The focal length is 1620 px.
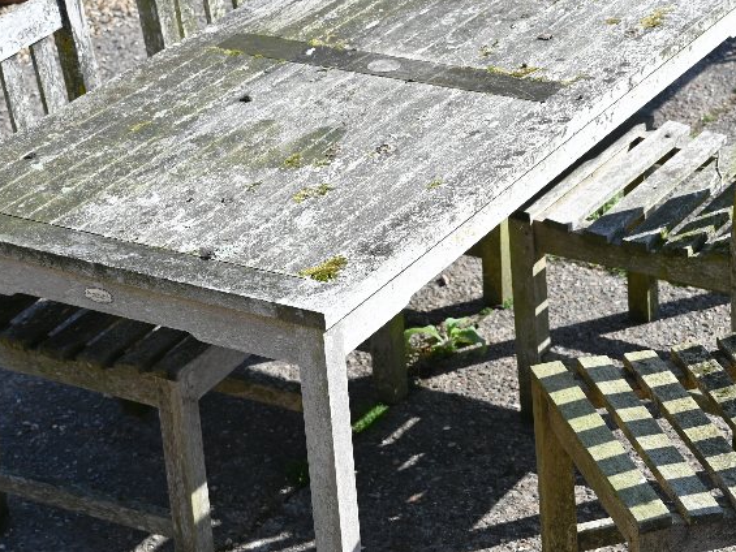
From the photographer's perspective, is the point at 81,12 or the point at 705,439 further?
the point at 81,12

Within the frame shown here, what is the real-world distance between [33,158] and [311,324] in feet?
3.12

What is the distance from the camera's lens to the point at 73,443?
4.32 m

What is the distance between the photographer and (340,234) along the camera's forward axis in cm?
314

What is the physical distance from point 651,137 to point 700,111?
145 centimetres

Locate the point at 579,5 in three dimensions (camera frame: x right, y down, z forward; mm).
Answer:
(537, -688, 4122)

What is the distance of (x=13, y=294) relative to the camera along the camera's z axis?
3.65 meters

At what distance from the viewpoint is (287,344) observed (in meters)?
2.98

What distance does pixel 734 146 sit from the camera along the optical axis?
4396 millimetres

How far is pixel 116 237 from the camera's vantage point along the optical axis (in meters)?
3.17

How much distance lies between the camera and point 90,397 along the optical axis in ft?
14.8

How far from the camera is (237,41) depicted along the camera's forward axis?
4058 mm

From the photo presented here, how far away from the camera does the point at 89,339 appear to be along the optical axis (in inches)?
143

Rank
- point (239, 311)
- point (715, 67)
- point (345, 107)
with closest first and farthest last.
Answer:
point (239, 311), point (345, 107), point (715, 67)

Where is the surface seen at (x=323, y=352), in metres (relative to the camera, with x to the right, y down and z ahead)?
(-0.08, 0.14, 2.92)

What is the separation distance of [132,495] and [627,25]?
171 centimetres

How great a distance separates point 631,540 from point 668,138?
68.1 inches

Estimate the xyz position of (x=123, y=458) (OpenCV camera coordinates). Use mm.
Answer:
(-639, 478, 4252)

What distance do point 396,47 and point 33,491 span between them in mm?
1368

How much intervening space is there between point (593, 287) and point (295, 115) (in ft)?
5.11

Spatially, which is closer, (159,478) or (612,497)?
(612,497)

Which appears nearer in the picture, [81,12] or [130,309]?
[130,309]

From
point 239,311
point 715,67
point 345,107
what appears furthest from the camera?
point 715,67
